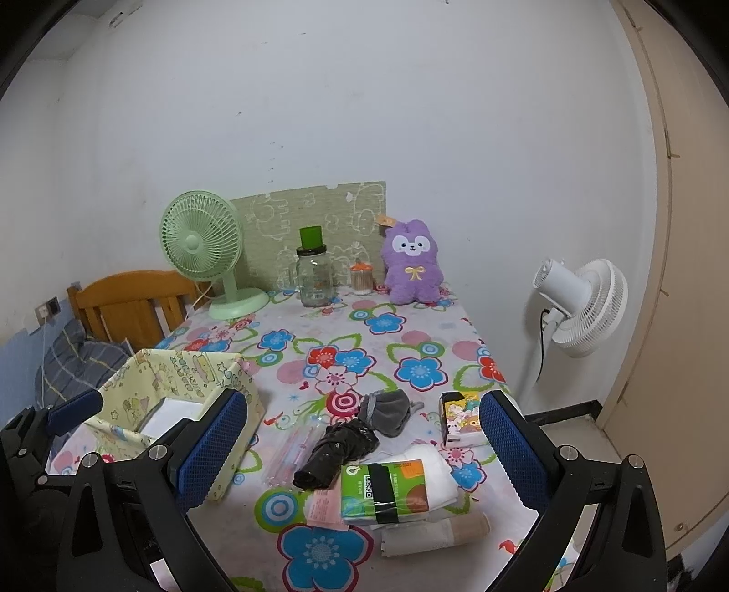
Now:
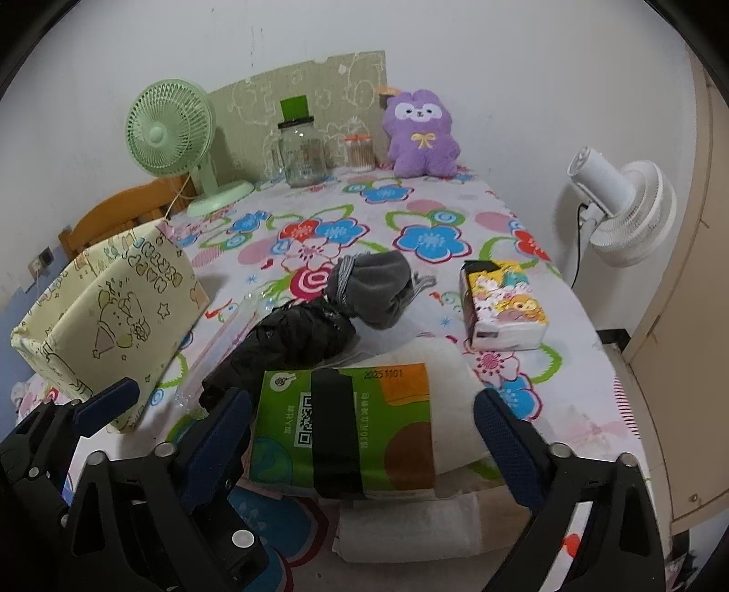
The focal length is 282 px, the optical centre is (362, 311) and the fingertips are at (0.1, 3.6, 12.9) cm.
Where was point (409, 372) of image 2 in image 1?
[414, 463]
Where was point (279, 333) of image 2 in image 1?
[341, 445]
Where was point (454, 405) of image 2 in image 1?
[435, 477]
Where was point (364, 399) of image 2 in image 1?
[394, 476]
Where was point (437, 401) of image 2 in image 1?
[428, 476]
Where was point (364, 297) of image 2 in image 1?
[383, 421]
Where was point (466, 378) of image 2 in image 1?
[442, 464]
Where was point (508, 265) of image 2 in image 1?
[469, 395]
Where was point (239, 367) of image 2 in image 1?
[324, 464]
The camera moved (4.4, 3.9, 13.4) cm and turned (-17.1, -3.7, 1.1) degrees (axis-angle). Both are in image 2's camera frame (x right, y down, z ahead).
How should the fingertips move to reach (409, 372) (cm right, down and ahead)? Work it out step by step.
Same point in image 1: (414, 463)
Lens distortion: too large to triangulate
Depth ≈ 11.1 cm
Right of the camera = (x - centre x) * depth / focal length = (409 - 362) * 11.1 / 282 = 1.8 cm
Down from the camera = (y - centre y) * depth / focal length = (372 - 311) * 11.1 / 282 = 2.4 cm
Offset = (right, down, depth) - fingertips = (1.8, 2.4, 11.1) - (0.1, 3.6, 12.9) = (1.7, -1.2, -1.8) cm
Between the fingers? maybe
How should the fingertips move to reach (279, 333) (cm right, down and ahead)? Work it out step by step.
Same point in image 1: (341, 445)
Lens distortion: small
Corrected for the turn = (341, 445) rotated by (17.1, 3.7, -1.1) degrees = (362, 352)
Parallax in x = 362 - 279 = 83 px
Pixels from centre = 362 - 362 = 0 px
Depth = (focal length * move right - pixels from centre * move ahead) / parallax = (282 * 4.4 - 0 * 13.4) / 83 = (1240.8 - 0) / 83 = 1240.8 / 83 = 14.9 cm
Right of the camera = (x - centre x) * depth / focal length = (279 - 362) * 14.9 / 282 = -4.4 cm
Down from the camera = (y - centre y) * depth / focal length = (333 - 311) * 14.9 / 282 = 1.2 cm
Offset = (right, down, depth) - fingertips = (-4.4, 1.2, 14.9) - (0.1, 3.6, 12.9) = (-4.5, -2.4, 2.0) cm
Between the fingers? no
